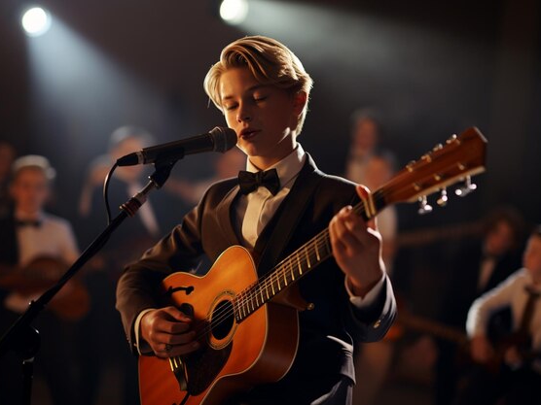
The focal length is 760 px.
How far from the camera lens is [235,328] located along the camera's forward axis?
212cm

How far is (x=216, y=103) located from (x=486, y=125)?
5305 millimetres

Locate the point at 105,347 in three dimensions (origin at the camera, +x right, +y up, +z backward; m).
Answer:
(-1.30, -1.14, -6.01)

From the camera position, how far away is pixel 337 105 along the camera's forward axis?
7.76m

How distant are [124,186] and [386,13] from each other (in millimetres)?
3576

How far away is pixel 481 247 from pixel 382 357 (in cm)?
116

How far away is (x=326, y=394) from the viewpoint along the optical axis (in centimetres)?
205

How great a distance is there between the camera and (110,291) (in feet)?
18.8

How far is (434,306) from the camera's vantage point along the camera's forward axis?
6894 mm

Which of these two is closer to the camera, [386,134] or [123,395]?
[123,395]

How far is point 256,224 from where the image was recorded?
2.31m

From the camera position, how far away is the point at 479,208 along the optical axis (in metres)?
7.27

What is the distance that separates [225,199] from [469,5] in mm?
5731

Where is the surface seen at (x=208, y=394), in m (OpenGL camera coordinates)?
(-0.17, -0.54, -2.12)

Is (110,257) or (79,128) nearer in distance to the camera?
(110,257)

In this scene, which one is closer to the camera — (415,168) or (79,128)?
(415,168)

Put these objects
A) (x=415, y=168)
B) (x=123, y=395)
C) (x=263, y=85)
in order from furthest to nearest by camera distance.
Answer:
(x=123, y=395) > (x=263, y=85) > (x=415, y=168)

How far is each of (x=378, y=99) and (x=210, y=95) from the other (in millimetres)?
5409

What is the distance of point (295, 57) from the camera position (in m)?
2.41

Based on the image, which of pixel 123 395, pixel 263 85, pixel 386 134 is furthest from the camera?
pixel 386 134

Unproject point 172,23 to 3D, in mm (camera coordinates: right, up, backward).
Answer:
(-982, 1799, -7635)

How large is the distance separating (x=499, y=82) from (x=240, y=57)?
215 inches

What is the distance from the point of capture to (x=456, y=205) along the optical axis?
7.15 meters
